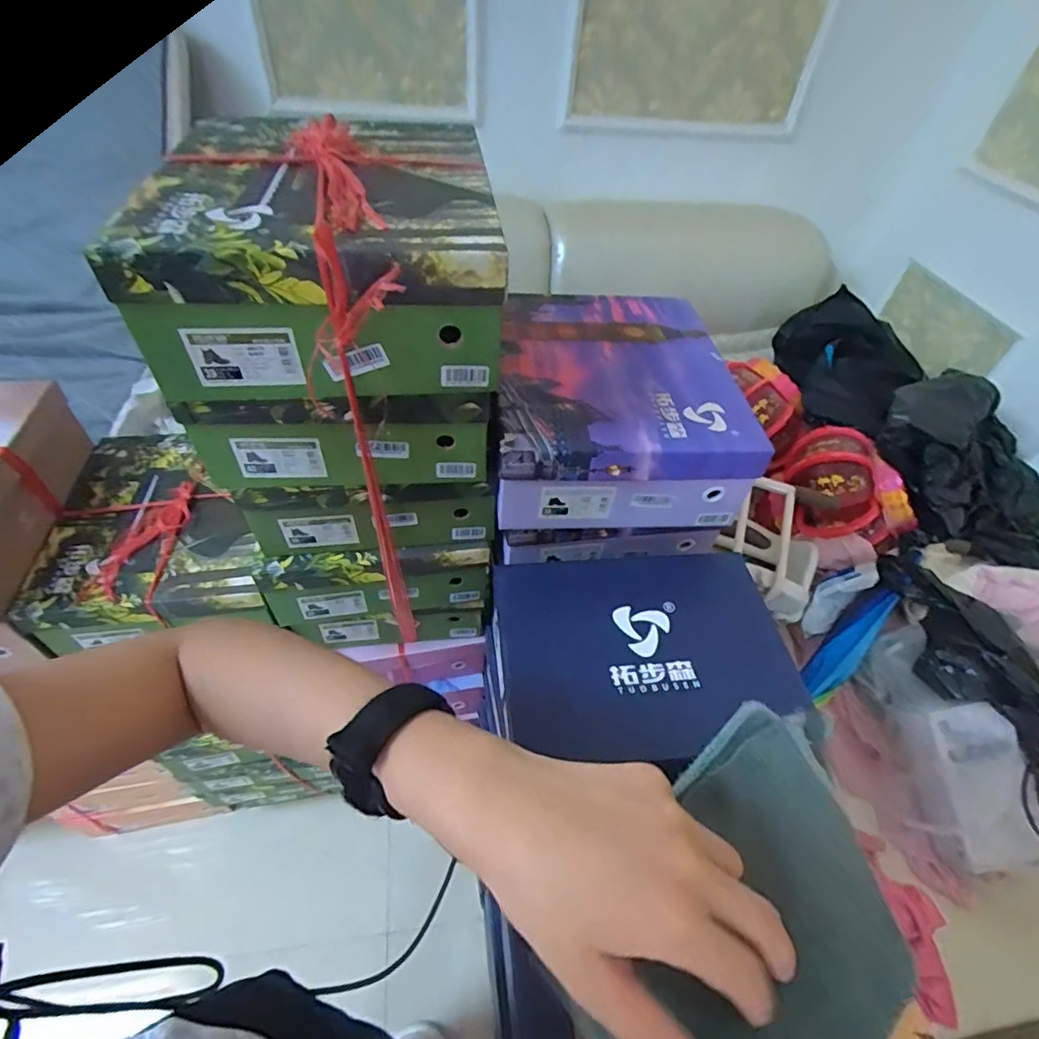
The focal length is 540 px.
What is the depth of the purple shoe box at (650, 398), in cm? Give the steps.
Edge pixels: (497, 448), (772, 448)
True span ≈ 33.9 cm
Apparent span = 772 − 497 = 275 px
Distance from the camera = focal length × true span ÷ apparent span = 540 × 33.9 ÷ 275 = 66.6 cm
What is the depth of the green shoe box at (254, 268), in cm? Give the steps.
Edge pixels: (85, 254), (508, 254)
True span ≈ 37.4 cm
Apparent span = 508 − 85 = 423 px
Distance from the camera = focal length × true span ÷ apparent span = 540 × 37.4 ÷ 423 = 47.7 cm
